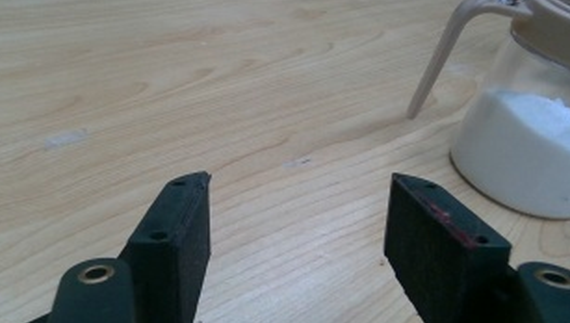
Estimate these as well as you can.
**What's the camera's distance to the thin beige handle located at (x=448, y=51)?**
approx. 20.8 centimetres

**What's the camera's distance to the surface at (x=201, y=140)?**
approx. 22.7 centimetres

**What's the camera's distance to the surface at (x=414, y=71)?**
approx. 33.3 centimetres

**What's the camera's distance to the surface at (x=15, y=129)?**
approx. 21.3 centimetres

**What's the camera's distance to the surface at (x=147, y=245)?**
approx. 6.9 centimetres

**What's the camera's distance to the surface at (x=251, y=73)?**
approx. 29.5 centimetres

